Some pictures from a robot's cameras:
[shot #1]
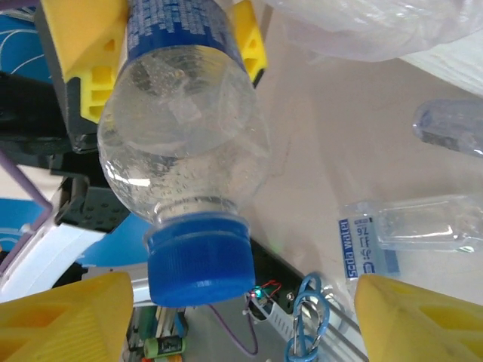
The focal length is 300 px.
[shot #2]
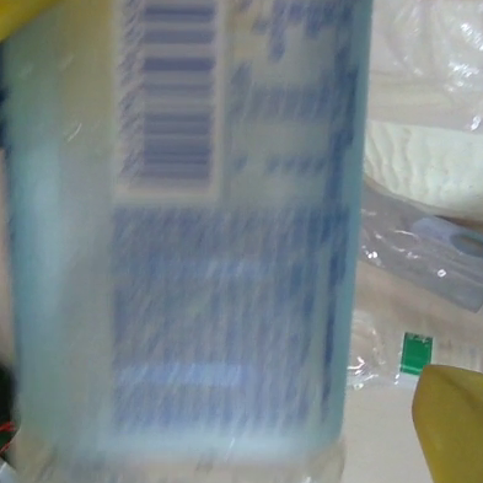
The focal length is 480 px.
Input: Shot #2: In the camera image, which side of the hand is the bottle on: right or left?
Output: Right.
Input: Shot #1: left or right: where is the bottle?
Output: Right.
